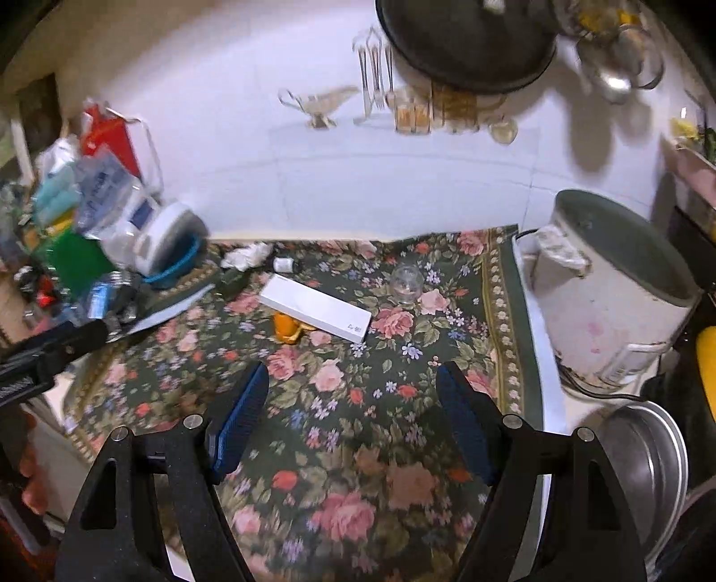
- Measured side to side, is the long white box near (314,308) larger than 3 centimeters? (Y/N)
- Y
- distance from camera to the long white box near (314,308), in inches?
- The depth is 14.4 inches.
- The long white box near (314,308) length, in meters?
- Estimated 0.153 meters.
